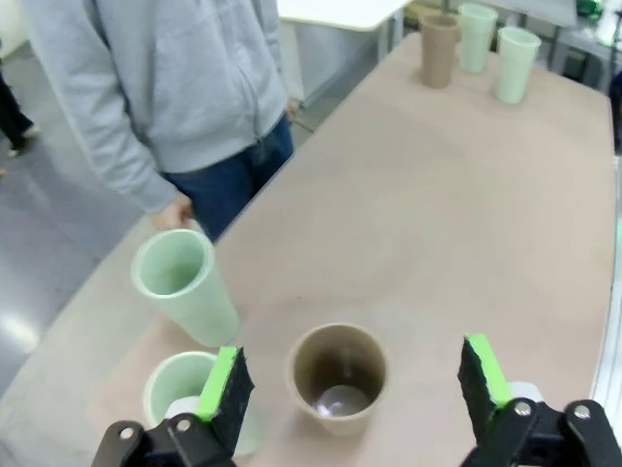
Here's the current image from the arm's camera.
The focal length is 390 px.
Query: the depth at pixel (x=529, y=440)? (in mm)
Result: 79 millimetres
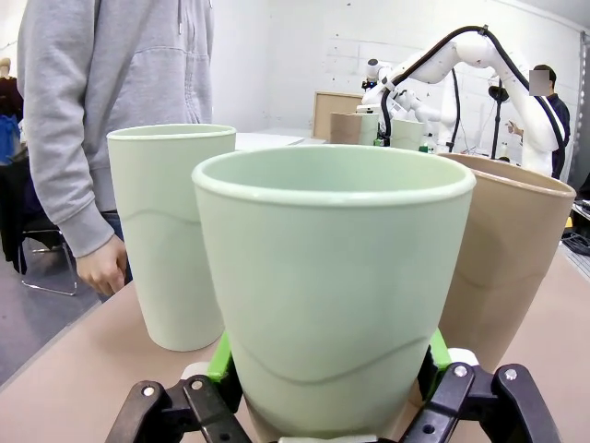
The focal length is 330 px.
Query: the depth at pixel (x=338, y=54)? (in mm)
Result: 3405 millimetres
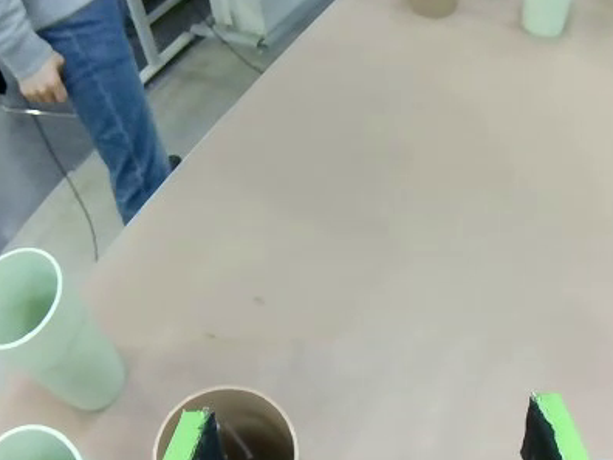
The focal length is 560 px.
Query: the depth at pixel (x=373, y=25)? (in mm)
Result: 815 millimetres
